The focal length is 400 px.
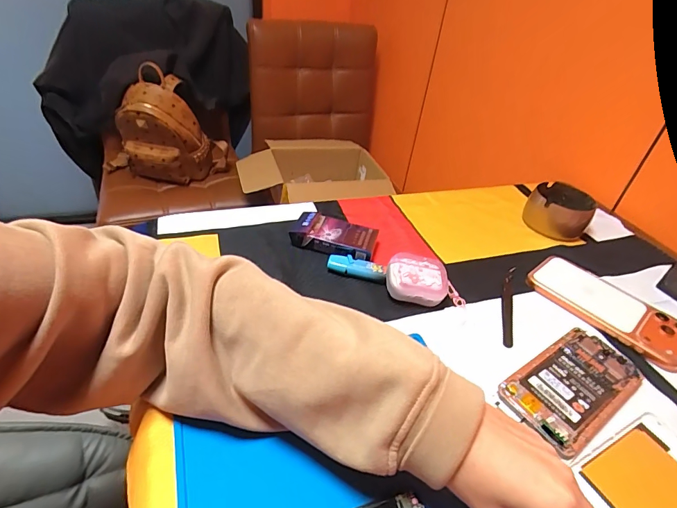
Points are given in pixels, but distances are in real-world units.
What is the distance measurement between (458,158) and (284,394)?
1.456 m

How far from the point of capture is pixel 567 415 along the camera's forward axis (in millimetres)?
335

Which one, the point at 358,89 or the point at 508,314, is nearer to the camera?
the point at 508,314

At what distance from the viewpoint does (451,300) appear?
436 mm

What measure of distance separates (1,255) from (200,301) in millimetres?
112

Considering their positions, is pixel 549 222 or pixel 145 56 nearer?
pixel 549 222

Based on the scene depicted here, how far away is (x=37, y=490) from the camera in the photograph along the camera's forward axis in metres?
0.437

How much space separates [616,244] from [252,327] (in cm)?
56.4

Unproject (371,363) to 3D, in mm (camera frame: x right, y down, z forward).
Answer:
(20, 66, 242)

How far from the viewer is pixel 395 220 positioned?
1.805ft

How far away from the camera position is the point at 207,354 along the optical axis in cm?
27.6

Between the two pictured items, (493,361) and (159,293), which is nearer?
(159,293)

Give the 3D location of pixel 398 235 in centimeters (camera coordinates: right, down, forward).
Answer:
(8.0, -2.4, 53.2)

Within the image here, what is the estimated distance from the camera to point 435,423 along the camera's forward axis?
23.3 centimetres

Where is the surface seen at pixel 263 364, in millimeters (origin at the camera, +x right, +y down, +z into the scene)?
(-50, 74, 268)

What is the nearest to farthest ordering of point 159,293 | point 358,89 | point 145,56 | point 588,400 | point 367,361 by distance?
point 367,361
point 159,293
point 588,400
point 145,56
point 358,89

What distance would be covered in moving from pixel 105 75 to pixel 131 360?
1.028m

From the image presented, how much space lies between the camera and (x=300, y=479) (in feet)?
0.936

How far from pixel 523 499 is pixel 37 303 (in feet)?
0.968

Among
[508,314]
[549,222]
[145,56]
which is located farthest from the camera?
[145,56]

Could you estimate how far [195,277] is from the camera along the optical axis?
0.292 metres

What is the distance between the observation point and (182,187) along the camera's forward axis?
1170mm

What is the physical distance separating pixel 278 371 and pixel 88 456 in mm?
362
